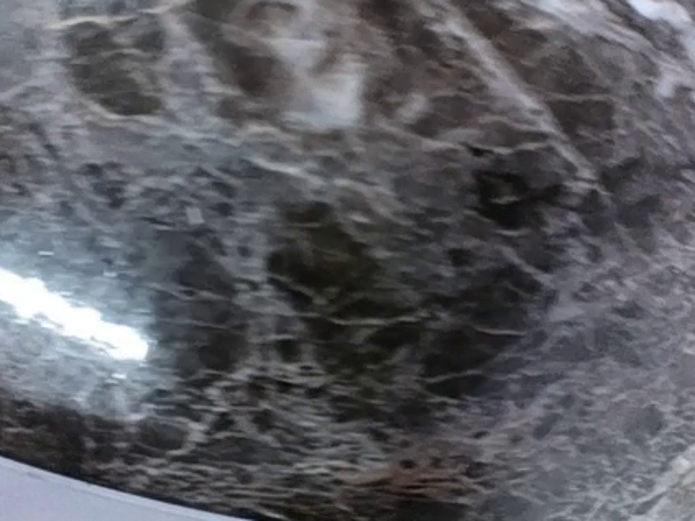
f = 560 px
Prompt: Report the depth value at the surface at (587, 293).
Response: 8.0 cm

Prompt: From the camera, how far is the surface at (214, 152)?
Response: 7.0 cm

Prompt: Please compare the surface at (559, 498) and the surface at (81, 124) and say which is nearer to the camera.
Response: the surface at (81, 124)

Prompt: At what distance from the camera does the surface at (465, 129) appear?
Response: 7.1 cm

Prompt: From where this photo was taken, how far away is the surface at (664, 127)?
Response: 7.3 cm

